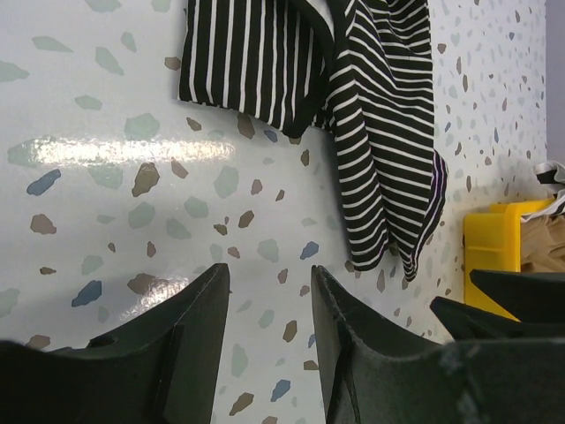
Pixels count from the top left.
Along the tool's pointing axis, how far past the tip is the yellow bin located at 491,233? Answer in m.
0.156 metres
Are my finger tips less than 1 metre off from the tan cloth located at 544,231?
yes
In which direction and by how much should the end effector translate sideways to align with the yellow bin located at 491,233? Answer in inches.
right: 9.3 inches
